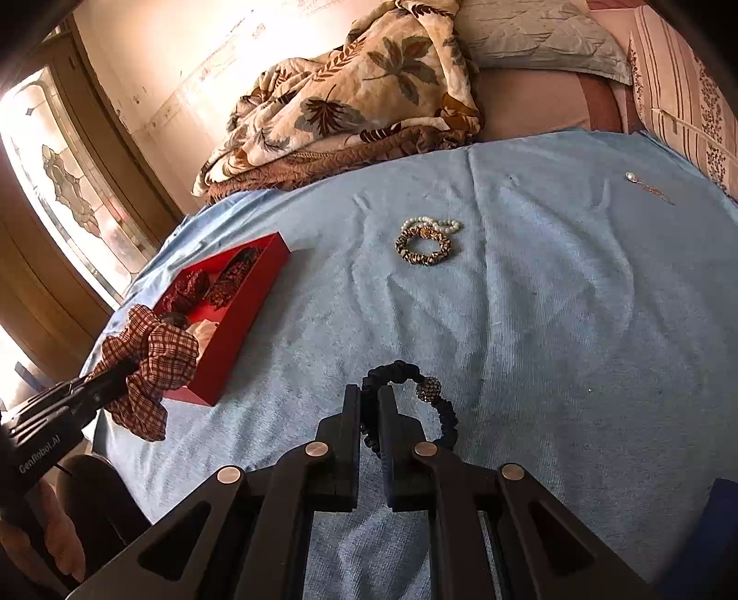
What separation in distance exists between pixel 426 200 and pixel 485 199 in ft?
0.249

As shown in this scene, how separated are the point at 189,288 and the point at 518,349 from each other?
1.374 ft

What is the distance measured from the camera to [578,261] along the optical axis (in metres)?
0.183

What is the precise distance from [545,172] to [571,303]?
0.236m

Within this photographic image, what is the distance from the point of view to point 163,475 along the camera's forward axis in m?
0.189

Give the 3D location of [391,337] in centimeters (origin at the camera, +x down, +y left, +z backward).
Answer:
(1.4, -2.1, -21.2)

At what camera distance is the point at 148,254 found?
1.002m

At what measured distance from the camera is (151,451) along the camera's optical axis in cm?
21.4

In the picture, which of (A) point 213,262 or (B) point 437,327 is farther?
(A) point 213,262

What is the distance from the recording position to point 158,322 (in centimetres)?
14.3

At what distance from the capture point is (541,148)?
335 millimetres

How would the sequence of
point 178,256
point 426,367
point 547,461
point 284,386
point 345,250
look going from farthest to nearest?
point 178,256 > point 345,250 > point 284,386 > point 426,367 > point 547,461

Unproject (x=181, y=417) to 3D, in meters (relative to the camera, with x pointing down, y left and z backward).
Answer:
(0.100, 0.185, -0.231)

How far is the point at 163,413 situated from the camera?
131mm

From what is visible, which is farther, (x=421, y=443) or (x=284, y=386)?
(x=284, y=386)

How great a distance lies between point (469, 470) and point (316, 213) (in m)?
0.433

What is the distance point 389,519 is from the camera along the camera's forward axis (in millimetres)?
122
